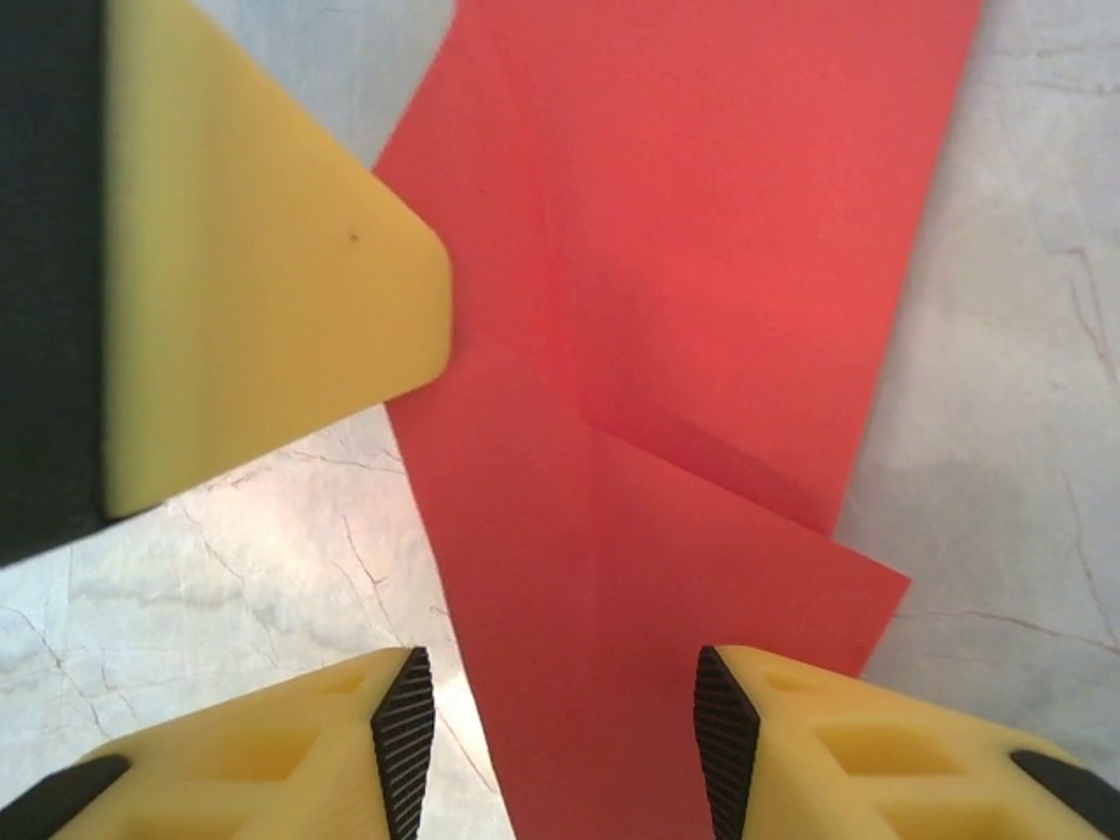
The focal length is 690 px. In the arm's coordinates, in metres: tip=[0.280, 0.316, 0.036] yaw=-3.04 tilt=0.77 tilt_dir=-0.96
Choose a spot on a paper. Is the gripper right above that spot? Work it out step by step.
Paper: at (671, 193)
Where the gripper would land: (627, 656)
Gap right in the picture: about 0.013 m
Gap up in the picture: about 0.078 m
Picture right, in the arm's axes = (cos(yaw), sin(yaw)) = (cos(-3.04), sin(-3.04)) = (-0.995, -0.101)
Picture up, in the arm's axes = (-sin(yaw), cos(yaw)) = (0.101, -0.995)
Move = gap right * picture right + gap up * picture up = 0.013 * (-0.995, -0.101) + 0.078 * (0.101, -0.995) = (-0.005, -0.079) m
New position = tip + move = (0.280, 0.316) + (-0.005, -0.079) = (0.275, 0.237) m
Distance to move = sqrt((-0.005)^2 + (-0.079)^2) = 0.079 m
Lined up (within 0.02 m)? 0.079 >= 0.02, so no
